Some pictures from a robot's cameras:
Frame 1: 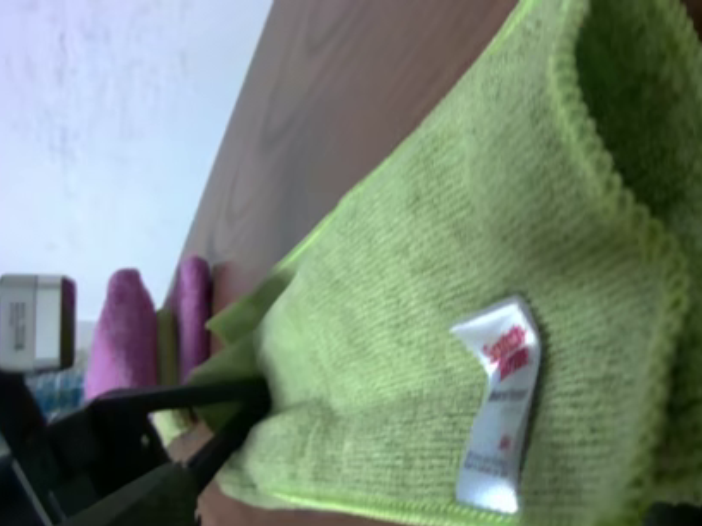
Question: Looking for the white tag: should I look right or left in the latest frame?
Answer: Right.

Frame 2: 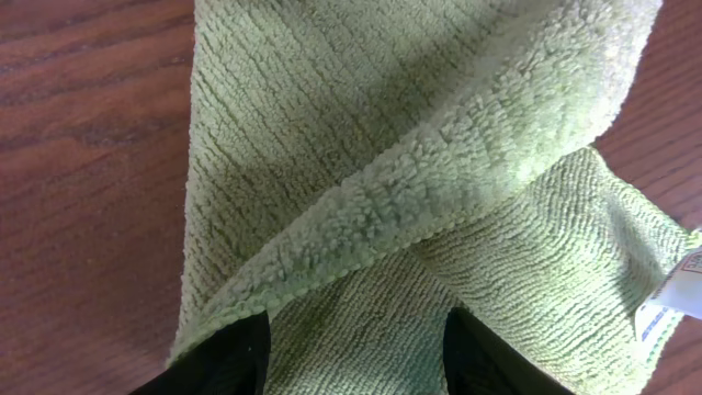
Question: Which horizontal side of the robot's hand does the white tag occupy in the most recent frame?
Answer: Right.

